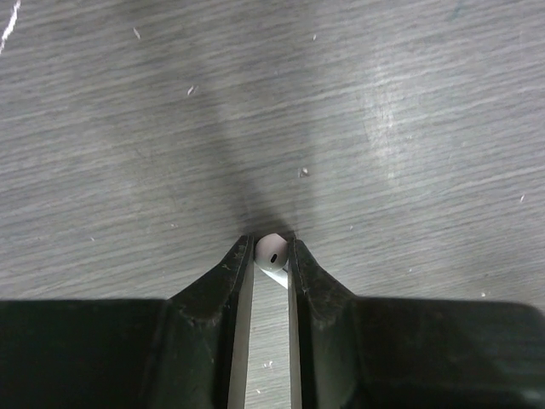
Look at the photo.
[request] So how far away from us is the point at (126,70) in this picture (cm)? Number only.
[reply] 11.7
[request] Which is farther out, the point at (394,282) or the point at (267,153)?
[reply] point at (394,282)
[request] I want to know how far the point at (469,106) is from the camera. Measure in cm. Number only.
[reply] 13.1
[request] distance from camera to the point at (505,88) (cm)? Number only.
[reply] 12.9
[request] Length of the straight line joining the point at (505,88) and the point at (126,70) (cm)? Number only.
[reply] 14.3
